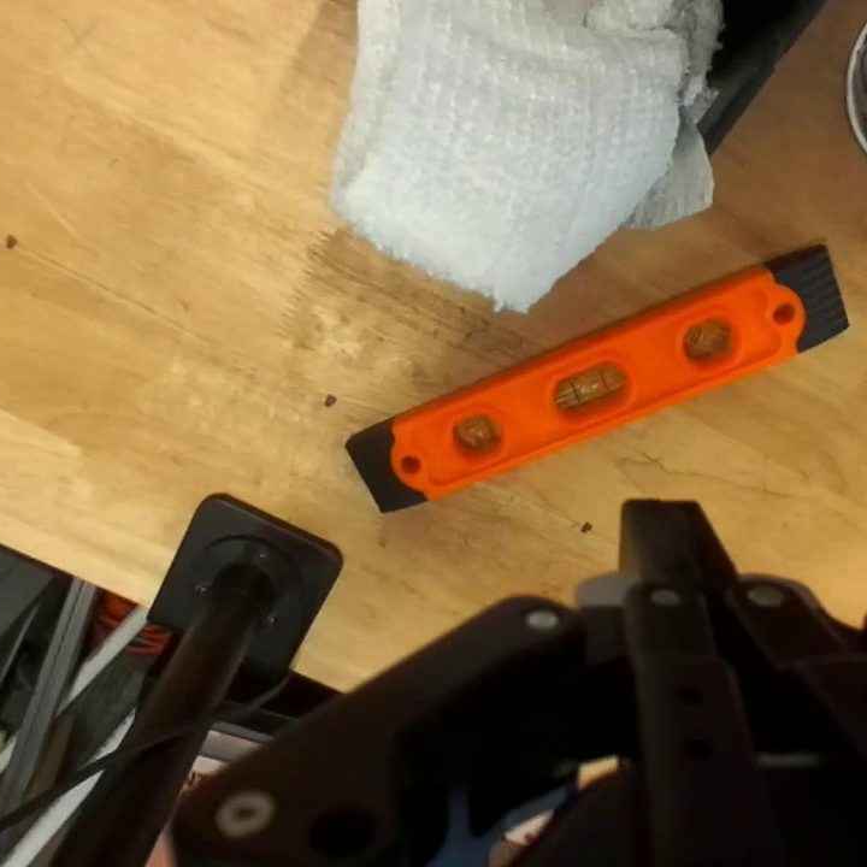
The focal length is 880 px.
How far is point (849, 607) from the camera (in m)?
0.455
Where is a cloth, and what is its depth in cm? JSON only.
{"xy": [519, 136], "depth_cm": 19.2}
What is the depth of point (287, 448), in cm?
42.3
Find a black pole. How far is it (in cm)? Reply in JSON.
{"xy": [198, 658], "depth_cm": 36.7}
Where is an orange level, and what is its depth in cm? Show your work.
Position in the image: (733, 326)
Edges: (361, 474), (837, 286)
Size in pixels = sqrt((837 - 361)^2 + (474 - 286)^2) = 512 px
Physical size: about 22.8 cm
Depth = focal length * physical size / size in pixels = 880 * 22.8 / 512 = 39.2 cm
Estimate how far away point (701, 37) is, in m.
0.245
